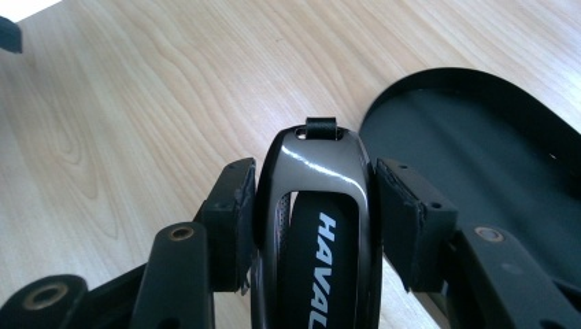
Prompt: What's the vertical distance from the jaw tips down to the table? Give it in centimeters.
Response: 12.3

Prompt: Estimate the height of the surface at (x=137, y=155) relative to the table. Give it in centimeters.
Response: 0.0

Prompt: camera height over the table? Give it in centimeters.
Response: 23.2

